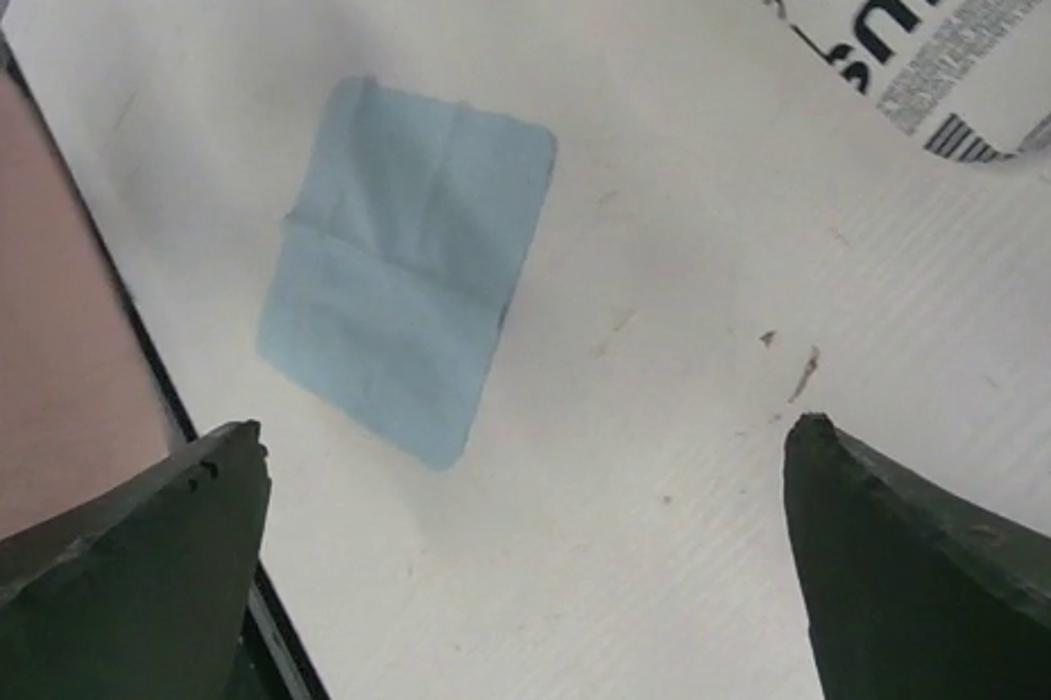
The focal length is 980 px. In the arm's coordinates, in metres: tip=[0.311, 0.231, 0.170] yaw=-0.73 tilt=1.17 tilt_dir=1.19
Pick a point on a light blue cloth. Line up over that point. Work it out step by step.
Light blue cloth: pixel (420, 202)
Going straight down, the gripper lands at: (882, 461)
Error right in the image: about -0.180 m
Error up in the image: about 0.107 m
Image right, in the arm's axes = (cos(yaw), sin(yaw)) = (cos(-0.73), sin(-0.73)) = (0.745, -0.667)
Image up, in the arm's axes = (-sin(yaw), cos(yaw)) = (0.667, 0.745)
Move = error right * image right + error up * image up = -0.180 * (0.745, -0.667) + 0.107 * (0.667, 0.745) = (-0.063, 0.200) m
New position = tip + move = (0.311, 0.231) + (-0.063, 0.200) = (0.248, 0.431) m
Distance to move = sqrt((-0.063)^2 + 0.200^2) = 0.210 m
Lined up to begin with (within 0.02 m)? 0.210 >= 0.02, so no
